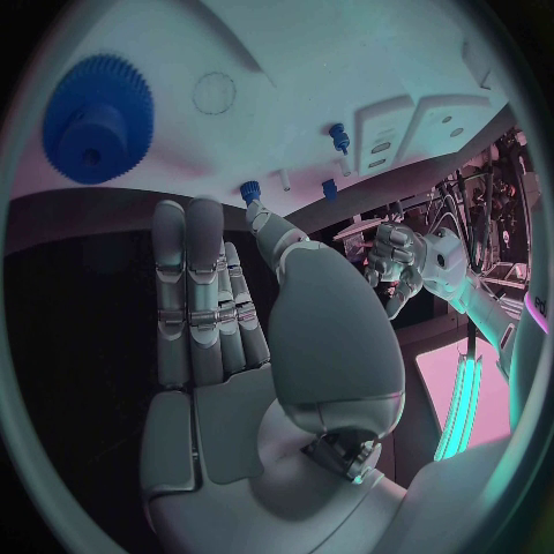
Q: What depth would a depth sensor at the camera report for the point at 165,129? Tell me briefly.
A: Estimated at 6.2 centimeters.
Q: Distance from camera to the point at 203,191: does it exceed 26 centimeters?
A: No
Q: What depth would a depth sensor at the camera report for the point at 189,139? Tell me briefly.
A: Maybe 7.7 centimeters.
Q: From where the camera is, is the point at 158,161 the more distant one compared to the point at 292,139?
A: No
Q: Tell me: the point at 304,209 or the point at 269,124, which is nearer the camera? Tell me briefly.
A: The point at 269,124 is the nearer one.
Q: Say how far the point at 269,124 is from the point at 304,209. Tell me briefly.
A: They're about 24.3 centimeters apart.
